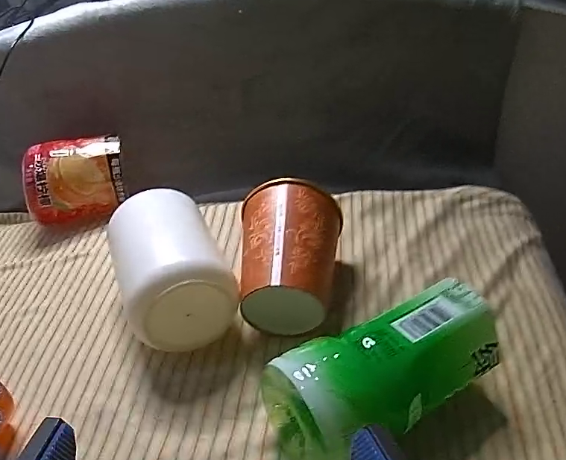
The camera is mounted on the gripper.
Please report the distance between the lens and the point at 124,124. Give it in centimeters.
The point at 124,124 sits about 44.8 cm away.

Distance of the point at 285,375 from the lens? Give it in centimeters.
I'd estimate 19.1 cm.

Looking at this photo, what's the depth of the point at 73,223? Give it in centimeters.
Approximately 42.3 cm.

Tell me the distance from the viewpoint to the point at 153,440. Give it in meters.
It's roughly 0.229 m from the lens.

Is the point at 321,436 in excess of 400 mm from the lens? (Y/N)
N

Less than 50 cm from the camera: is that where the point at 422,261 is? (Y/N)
Y

